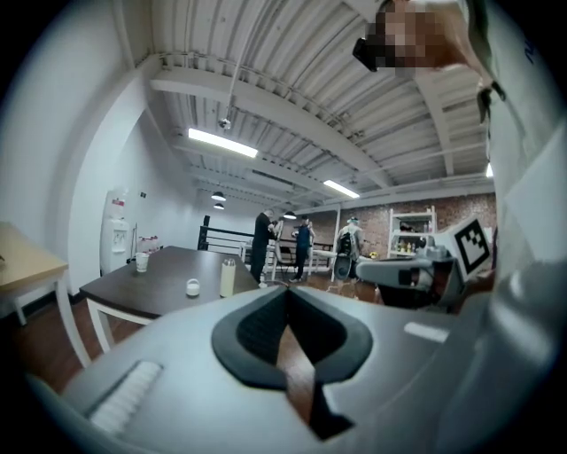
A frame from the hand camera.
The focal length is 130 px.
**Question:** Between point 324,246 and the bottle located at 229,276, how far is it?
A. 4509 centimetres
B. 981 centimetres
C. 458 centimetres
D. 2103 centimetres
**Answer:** C

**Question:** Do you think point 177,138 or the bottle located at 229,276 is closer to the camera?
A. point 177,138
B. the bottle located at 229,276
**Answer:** B

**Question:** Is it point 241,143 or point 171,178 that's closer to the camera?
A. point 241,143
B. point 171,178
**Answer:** A

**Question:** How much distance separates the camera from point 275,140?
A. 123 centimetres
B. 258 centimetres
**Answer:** B

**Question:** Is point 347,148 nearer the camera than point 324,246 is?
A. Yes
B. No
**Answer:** A

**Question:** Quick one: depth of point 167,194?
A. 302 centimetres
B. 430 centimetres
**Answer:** A

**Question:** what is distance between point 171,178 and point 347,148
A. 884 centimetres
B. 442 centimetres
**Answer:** B

